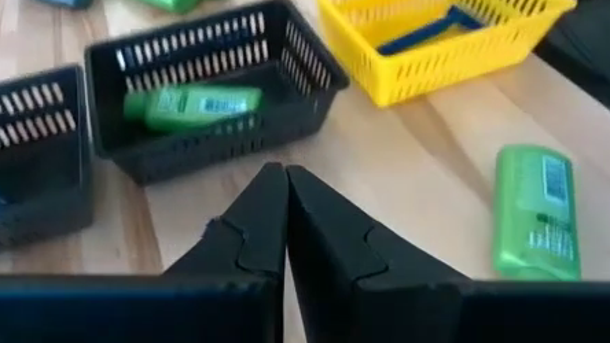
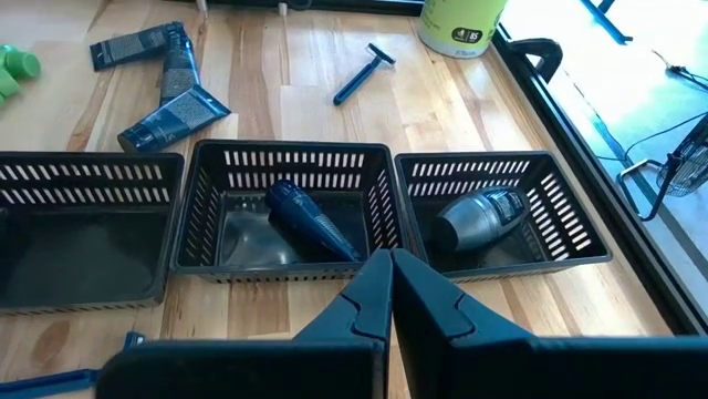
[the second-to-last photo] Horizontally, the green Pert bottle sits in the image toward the right.
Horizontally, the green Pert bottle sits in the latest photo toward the left.
